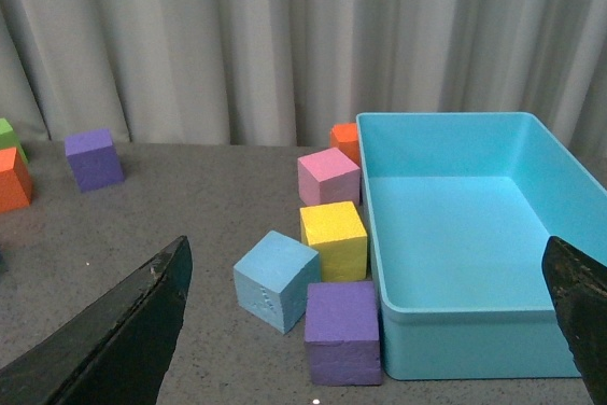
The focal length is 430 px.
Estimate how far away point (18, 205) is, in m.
0.571
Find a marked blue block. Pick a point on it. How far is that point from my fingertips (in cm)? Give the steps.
Where the fingertips would meet: at (357, 248), depth ≈ 10.0 cm
Marked blue block: at (277, 278), depth ≈ 39.2 cm
Forward = object depth - fingertip depth = 39.2 - 10.0 = 29.2 cm
Right of the fingertips ≈ -5.0 cm
Down from the fingertips ≈ 9.3 cm
Straight-line distance = √(forward² + right² + down²) = √(29.2² + (-5.0)² + 9.3²) = 31.1 cm
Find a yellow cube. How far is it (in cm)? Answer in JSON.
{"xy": [335, 240], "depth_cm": 43.0}
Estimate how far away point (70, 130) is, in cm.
70.7
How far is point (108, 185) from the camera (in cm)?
61.9
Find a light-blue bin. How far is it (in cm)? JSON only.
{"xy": [474, 350], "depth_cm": 33.5}
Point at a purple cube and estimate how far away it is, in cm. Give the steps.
Position in the image: (341, 330)
Edges: (304, 335), (379, 333)
Apparent size = √((379 - 304)² + (335 - 333)²) = 75 px
Real size ≈ 5.8 cm
Distance = focal length × real size / apparent size = 430 × 5.8 / 75 = 33.3 cm
